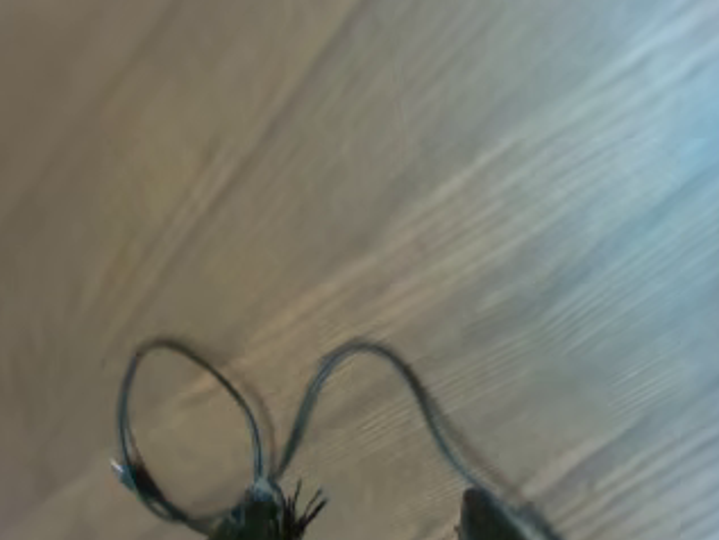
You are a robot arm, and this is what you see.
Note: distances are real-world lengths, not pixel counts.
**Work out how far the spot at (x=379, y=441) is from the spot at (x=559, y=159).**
around 21.1 centimeters

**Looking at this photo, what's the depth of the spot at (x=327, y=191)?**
around 45.3 centimeters

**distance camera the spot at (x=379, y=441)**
around 47.2 centimeters

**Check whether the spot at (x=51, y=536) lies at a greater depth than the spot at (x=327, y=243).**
yep

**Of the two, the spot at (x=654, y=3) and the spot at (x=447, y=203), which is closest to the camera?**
the spot at (x=654, y=3)

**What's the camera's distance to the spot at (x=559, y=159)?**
around 37.7 centimeters

